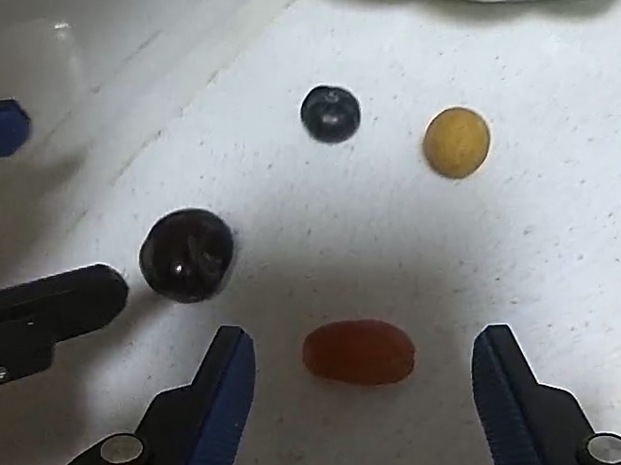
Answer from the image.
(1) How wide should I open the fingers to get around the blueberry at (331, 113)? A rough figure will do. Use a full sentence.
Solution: The estimated width of the blueberry at (331, 113) is 2 centimetres.
